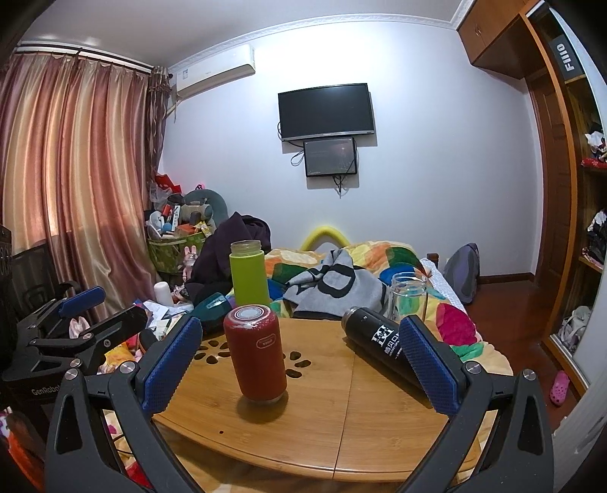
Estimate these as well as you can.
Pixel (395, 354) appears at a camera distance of 271 millimetres.
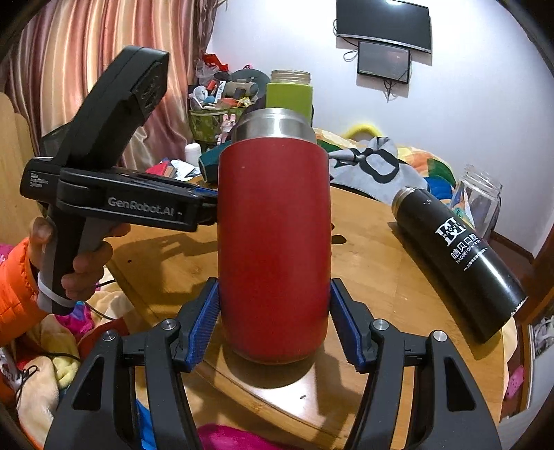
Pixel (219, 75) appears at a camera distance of 1657 millimetres.
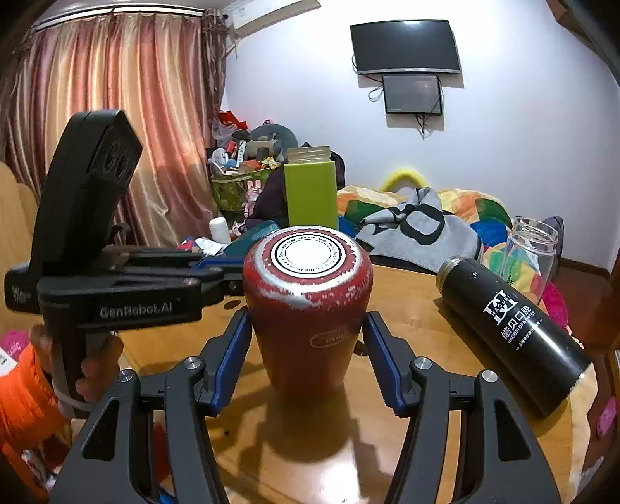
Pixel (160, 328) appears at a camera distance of 254 millimetres.
